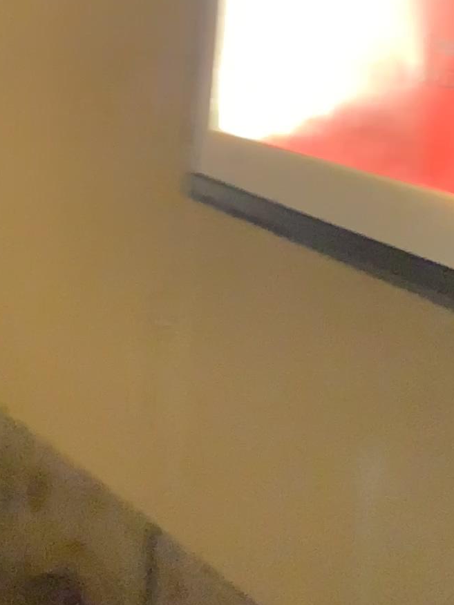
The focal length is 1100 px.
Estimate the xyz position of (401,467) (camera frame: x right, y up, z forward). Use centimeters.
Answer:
(23, -22, 143)

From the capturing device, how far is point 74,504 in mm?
2639

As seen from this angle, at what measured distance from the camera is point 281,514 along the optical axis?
5.67ft

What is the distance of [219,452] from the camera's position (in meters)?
1.92

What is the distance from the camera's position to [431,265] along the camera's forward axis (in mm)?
1298

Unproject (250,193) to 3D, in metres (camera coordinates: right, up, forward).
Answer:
(0.04, 0.17, 1.71)

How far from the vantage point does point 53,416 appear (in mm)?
2778

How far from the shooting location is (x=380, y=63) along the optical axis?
5.24ft

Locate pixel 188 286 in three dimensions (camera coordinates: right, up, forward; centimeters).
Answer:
(-7, 3, 203)

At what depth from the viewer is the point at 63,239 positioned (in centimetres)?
270

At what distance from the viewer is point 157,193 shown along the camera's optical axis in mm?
2168

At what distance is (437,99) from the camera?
147 centimetres
